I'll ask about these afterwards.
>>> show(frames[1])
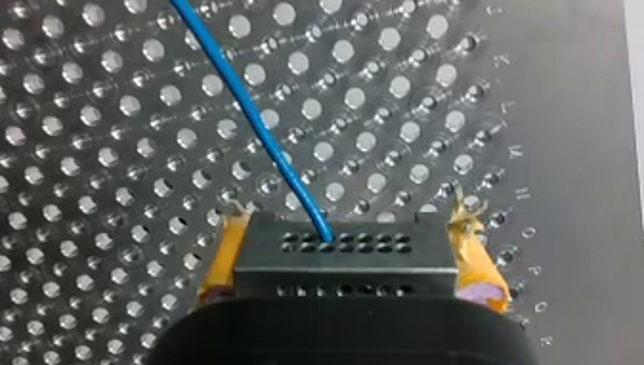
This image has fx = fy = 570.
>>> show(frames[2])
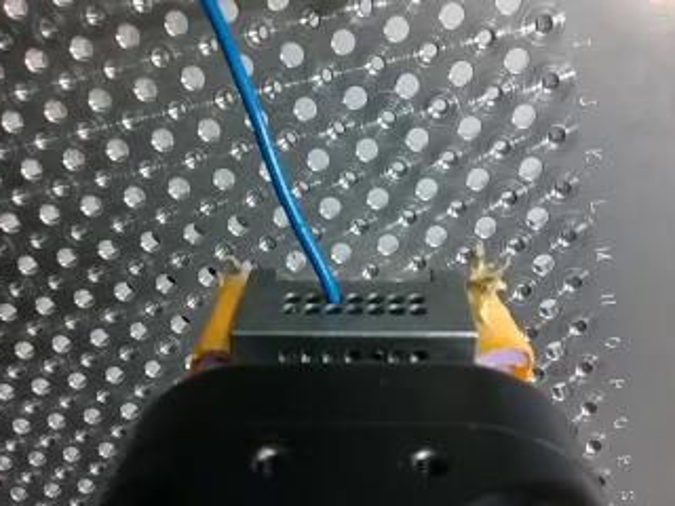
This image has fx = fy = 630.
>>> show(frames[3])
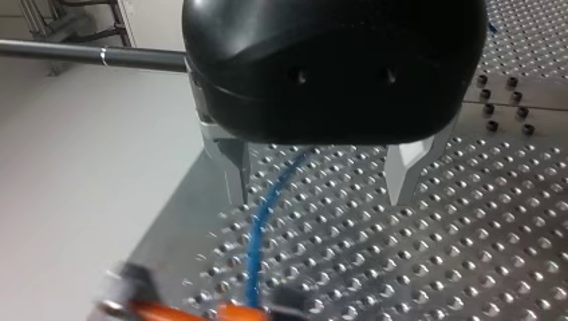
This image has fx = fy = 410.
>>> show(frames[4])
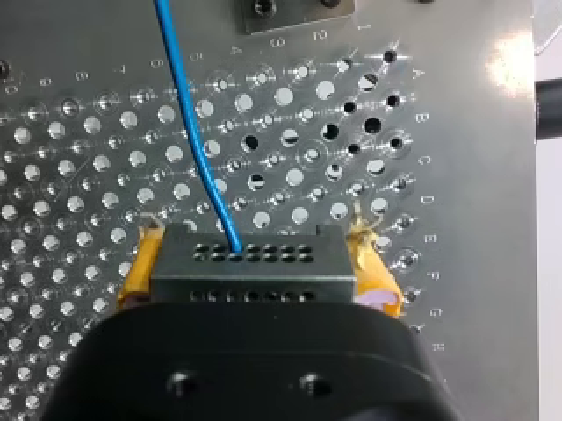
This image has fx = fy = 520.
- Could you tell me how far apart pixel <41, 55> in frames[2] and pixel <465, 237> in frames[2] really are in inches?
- Just about 7.2 inches.
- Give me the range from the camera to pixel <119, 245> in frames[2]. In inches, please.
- About 11.0 inches from the camera.
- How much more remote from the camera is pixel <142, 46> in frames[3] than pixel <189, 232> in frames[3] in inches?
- 61.3 inches more distance.
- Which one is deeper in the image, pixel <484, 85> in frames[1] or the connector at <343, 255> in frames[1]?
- Farther: pixel <484, 85> in frames[1]
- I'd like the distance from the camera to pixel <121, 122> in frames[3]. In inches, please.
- It's 64.5 inches away.
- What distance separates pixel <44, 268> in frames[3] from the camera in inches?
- Around 45.1 inches.
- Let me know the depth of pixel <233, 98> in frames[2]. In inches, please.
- Pixel <233, 98> in frames[2] sits about 9.8 inches away.
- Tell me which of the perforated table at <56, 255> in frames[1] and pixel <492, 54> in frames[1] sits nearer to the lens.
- The closer one is pixel <492, 54> in frames[1].
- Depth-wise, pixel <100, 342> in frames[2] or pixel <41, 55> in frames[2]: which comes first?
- It's pixel <41, 55> in frames[2].
